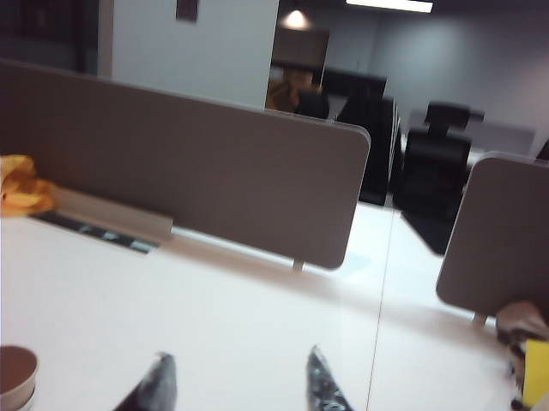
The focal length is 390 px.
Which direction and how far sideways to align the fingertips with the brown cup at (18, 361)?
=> left 25.7 centimeters
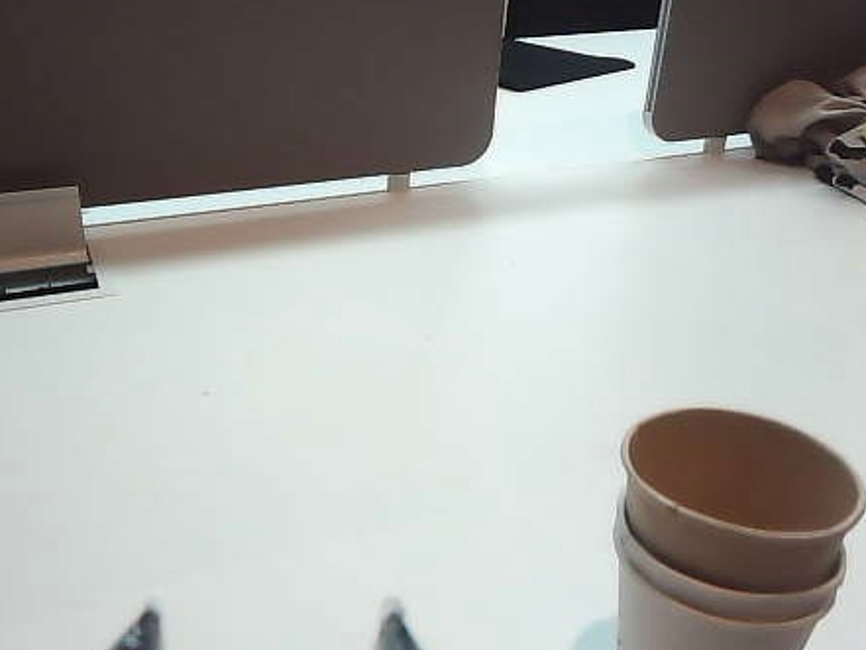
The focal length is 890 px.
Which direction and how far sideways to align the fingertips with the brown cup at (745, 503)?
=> right 15.4 centimeters
